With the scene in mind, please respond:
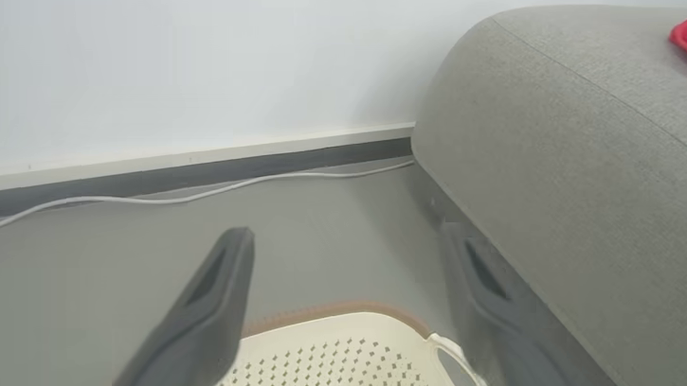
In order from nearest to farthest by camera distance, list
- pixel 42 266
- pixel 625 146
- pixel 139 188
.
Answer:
1. pixel 625 146
2. pixel 42 266
3. pixel 139 188

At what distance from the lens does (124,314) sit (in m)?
0.56

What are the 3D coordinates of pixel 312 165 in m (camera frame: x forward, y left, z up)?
(0.823, 0.053, 0.049)

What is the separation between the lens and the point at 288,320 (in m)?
0.41

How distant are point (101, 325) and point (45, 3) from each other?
367 millimetres

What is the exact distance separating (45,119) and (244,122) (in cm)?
26.2

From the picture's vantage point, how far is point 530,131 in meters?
0.51

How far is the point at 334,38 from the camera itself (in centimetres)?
68.1

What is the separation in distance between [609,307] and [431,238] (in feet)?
1.07

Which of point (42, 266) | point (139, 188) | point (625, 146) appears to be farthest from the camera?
point (139, 188)

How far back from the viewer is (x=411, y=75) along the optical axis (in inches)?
31.17

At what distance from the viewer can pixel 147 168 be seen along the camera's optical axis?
2.224 feet

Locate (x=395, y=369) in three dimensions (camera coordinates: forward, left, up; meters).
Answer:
(0.452, -0.053, -0.177)

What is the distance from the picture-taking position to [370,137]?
0.84 meters

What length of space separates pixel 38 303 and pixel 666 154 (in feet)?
2.26

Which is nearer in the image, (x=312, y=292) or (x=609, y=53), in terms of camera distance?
(x=609, y=53)

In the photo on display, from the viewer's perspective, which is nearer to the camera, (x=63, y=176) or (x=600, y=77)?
(x=600, y=77)

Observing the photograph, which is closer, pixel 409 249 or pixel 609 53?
pixel 609 53

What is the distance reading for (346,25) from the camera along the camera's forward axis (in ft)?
2.21

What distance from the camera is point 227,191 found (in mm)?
750

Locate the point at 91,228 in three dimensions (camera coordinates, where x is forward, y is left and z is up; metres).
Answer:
(0.647, 0.351, -0.050)

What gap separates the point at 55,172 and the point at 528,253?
62.1cm

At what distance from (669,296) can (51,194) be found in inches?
29.34
